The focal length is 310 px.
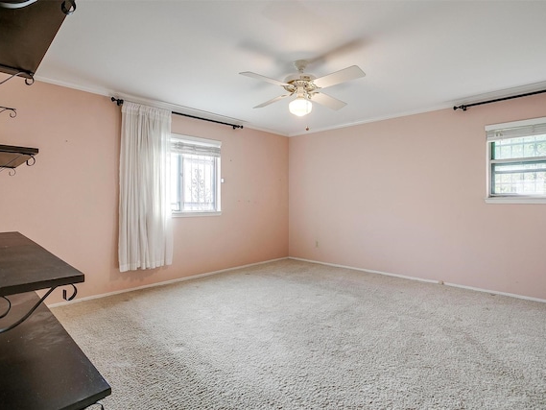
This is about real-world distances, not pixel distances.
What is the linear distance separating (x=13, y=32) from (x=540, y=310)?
4447 millimetres

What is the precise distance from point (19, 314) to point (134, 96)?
3.22 metres

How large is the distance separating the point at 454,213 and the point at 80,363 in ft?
14.2

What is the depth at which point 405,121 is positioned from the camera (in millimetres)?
4456

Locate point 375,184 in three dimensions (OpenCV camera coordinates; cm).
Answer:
(163, -32, 479)

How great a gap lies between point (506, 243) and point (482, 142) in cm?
127

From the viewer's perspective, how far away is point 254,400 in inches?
69.7

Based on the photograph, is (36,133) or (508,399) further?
(36,133)

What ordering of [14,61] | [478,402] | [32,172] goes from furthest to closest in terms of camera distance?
[32,172] > [478,402] > [14,61]

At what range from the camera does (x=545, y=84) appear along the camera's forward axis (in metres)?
3.30

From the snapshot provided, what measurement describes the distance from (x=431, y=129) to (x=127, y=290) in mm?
4579

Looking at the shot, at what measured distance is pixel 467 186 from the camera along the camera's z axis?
3896 mm

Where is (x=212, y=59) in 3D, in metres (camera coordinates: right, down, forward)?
(-0.55, -1.34, 2.81)

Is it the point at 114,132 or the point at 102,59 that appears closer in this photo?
the point at 102,59

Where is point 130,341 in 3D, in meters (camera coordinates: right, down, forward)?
(-1.16, 1.11, 2.52)

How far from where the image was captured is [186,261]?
449 cm

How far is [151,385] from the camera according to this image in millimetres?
1919

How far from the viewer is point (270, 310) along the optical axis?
3201 millimetres

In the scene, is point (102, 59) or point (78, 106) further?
point (78, 106)

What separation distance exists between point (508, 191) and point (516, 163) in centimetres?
34

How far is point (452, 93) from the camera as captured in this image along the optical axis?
3.67 metres

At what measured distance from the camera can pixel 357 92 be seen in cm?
364

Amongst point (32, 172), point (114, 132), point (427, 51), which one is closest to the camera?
point (427, 51)
